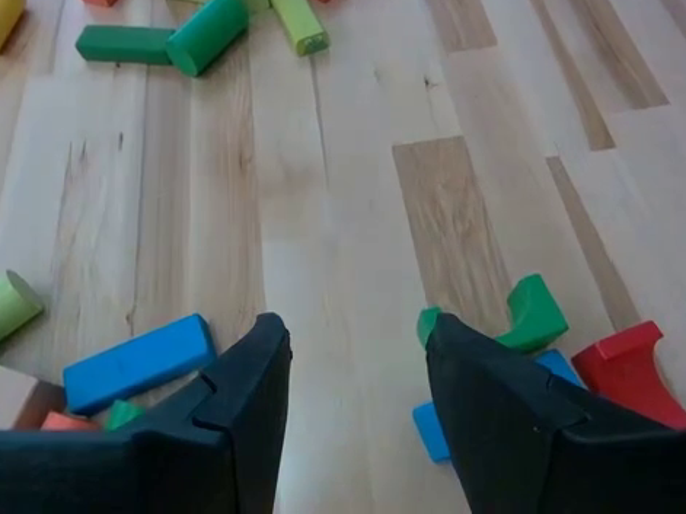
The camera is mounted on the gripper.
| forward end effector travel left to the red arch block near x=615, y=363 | 84 millimeters |
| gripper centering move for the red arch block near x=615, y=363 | 125 millimeters right; 61 millimeters down |
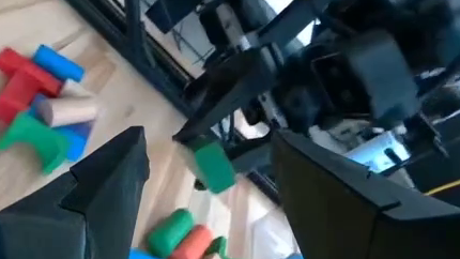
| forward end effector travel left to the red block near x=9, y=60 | 274 millimeters |
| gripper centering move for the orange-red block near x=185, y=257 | 5 millimeters left; 262 millimeters down |
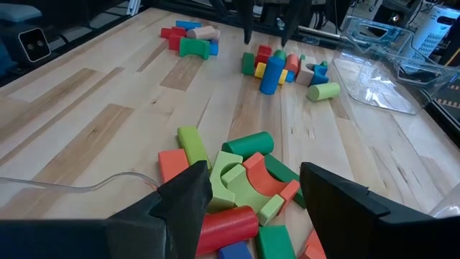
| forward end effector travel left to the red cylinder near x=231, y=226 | 62 millimeters |
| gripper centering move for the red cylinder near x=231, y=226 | 14 millimeters left; 93 millimeters down |
